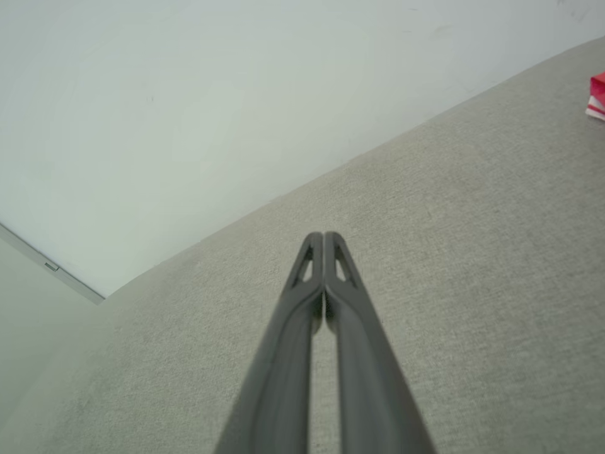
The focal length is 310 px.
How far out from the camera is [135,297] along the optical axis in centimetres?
55.8

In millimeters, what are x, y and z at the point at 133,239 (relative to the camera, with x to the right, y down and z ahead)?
(-471, 36, 885)

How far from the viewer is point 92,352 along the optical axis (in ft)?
1.558

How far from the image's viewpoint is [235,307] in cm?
32.7

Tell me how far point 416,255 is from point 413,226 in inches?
1.33

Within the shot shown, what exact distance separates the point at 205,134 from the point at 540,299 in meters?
0.656

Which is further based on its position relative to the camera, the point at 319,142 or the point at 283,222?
the point at 319,142

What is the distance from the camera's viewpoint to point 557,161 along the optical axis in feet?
0.732

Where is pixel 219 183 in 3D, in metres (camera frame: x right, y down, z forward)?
(-0.194, -0.102, 0.735)

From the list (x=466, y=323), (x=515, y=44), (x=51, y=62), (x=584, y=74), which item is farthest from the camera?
(x=51, y=62)

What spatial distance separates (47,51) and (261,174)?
0.482 metres

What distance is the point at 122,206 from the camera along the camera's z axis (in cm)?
81.8

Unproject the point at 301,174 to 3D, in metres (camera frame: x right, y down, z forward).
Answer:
(-0.002, -0.116, 0.691)

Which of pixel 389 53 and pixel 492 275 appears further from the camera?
pixel 389 53

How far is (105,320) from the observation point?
0.560 meters

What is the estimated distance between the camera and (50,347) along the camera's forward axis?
0.902 m

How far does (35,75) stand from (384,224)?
0.792m

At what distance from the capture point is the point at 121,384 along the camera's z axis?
0.352m

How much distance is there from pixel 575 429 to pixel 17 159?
1.081 metres

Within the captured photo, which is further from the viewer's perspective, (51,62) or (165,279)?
(51,62)

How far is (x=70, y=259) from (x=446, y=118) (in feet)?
3.595

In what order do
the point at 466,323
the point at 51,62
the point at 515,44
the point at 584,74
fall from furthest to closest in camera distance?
1. the point at 51,62
2. the point at 515,44
3. the point at 584,74
4. the point at 466,323

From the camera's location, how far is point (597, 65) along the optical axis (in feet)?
0.947
